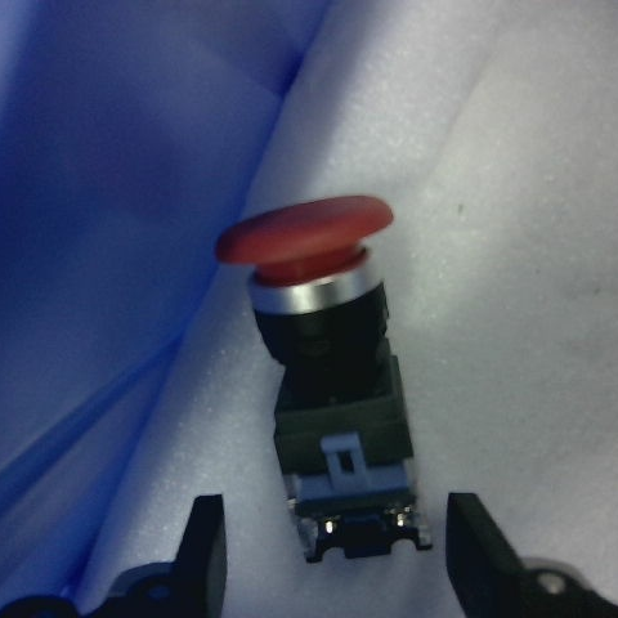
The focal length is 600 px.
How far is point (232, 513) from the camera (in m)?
0.176
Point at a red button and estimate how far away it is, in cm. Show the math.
Location: (299, 243)
Opposite edges: (223, 262), (392, 220)
Span in the image = √((392 - 223)² + (262 - 220)²) = 174 px
True span ≈ 3.6 cm
Distance from the camera = focal length × true span / span in the image = 600 × 3.6 / 174 = 12.4 cm
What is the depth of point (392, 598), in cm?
17.6
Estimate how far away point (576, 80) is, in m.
0.138
